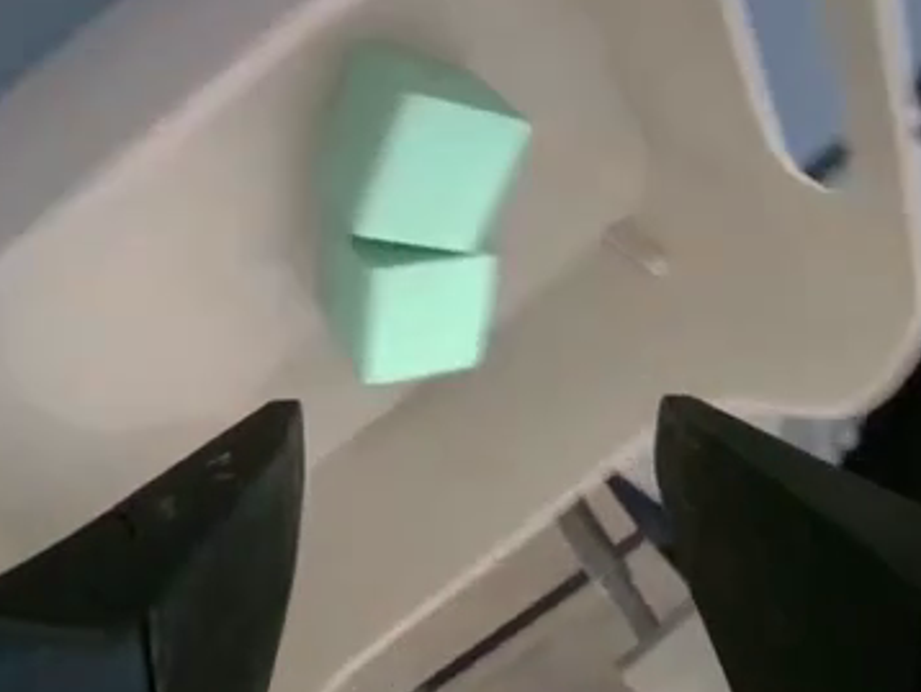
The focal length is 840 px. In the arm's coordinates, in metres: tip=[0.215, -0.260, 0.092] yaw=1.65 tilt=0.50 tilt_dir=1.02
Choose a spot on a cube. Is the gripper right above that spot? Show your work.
Cube: pixel (425, 132)
Spot straight below the gripper: (269, 143)
Error right in the image ≈ 0.024 m
Error up in the image ≈ 0.009 m
Image right, in the arm's axes = (cos(yaw), sin(yaw)) = (cos(1.65), sin(1.65)) = (-0.079, 0.997)
Image up, in the arm's axes = (-sin(yaw), cos(yaw)) = (-0.997, -0.079)
Move = error right × image right + error up × image up = 0.024 × (-0.079, 0.997) + 0.009 × (-0.997, -0.079) = (-0.011, 0.023) m
Goal = tip + move = (0.215, -0.260) + (-0.011, 0.023) = (0.204, -0.237) m
Length of the move = √((-0.011)² + 0.023²) = 0.025 m
Lined up (within 0.02 m)? 0.025 ≥ 0.02, so no
